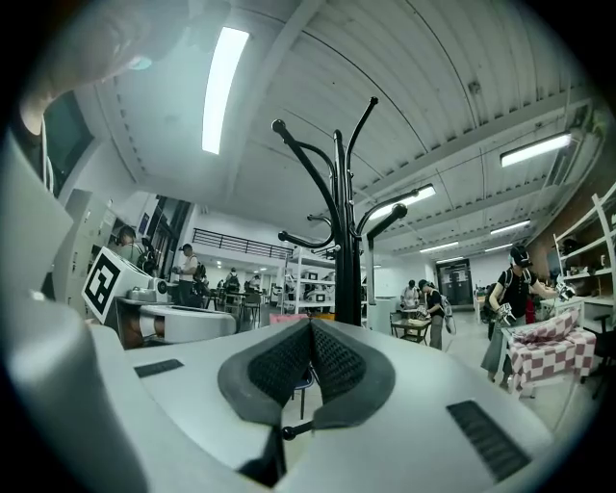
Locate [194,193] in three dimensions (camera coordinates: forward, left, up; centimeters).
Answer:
(242.7, 236.6, 111.5)

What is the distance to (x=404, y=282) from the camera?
442.9 centimetres

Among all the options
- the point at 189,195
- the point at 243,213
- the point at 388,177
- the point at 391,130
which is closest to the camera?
the point at 391,130

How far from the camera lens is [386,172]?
72.99 inches

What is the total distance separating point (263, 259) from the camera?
4939 mm

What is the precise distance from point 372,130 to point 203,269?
13.016 ft

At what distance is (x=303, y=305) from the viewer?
2358mm

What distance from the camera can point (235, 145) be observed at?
52.93 inches

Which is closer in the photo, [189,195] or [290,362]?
[290,362]

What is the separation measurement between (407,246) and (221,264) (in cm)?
661.0

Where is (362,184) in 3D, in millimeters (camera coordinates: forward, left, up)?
(2157, -839, 1012)

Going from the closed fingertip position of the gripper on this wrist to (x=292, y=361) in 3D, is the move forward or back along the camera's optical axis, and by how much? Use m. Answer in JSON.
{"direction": "back", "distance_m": 0.028}

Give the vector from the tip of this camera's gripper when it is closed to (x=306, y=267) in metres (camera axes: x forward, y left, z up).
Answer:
(2.861, 0.067, -0.358)

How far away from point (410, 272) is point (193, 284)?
20.477ft

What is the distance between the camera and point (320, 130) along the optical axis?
1.370 metres

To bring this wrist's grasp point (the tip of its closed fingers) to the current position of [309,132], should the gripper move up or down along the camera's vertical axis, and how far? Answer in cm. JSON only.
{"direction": "up", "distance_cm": 135.8}

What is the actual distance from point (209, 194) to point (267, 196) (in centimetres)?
123.3

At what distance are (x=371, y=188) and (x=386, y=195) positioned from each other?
356 millimetres

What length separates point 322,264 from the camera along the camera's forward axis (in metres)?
2.995

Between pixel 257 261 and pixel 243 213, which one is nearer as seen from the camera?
pixel 243 213

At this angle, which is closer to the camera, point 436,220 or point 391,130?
point 391,130

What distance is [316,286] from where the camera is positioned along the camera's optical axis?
2.975m

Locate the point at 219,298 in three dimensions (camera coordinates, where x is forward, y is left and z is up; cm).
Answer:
(410.3, 289.9, -163.2)

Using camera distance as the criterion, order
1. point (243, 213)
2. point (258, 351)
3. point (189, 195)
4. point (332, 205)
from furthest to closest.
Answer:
point (243, 213) → point (189, 195) → point (332, 205) → point (258, 351)

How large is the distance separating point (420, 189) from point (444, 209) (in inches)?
64.02

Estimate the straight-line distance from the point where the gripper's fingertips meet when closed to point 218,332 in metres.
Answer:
0.094

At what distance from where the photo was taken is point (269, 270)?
4998mm
